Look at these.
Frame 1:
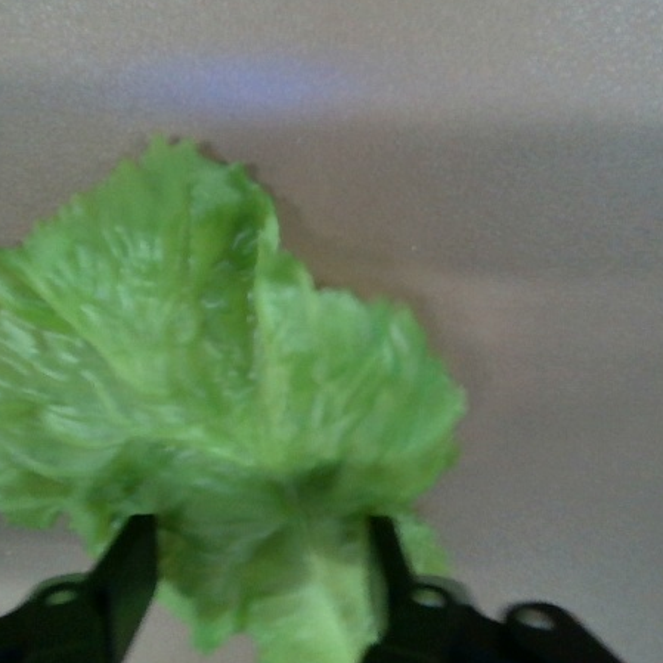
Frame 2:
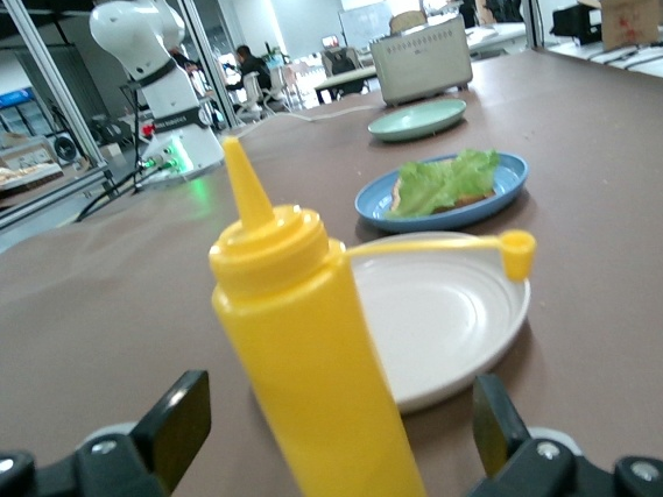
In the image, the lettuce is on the right.
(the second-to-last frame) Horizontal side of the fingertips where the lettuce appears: left
